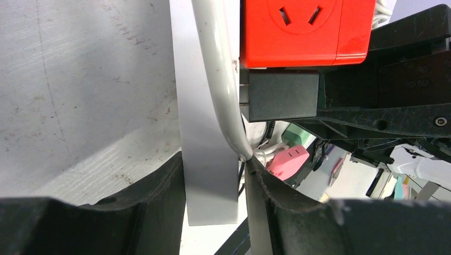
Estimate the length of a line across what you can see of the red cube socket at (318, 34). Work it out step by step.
Real size ≈ 5.7 cm
Edges: (243, 34), (369, 34)
Size in the image = 369 − 243 = 126 px
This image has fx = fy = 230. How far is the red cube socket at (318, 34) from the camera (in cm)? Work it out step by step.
Depth = focal length × real size ÷ size in the image = 230 × 5.7 ÷ 126 = 10.4 cm
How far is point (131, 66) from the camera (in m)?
0.14
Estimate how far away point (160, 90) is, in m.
0.16
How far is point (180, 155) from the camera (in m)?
0.13
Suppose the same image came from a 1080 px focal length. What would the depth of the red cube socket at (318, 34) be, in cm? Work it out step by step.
Depth = focal length × real size ÷ size in the image = 1080 × 5.7 ÷ 126 = 48.9 cm
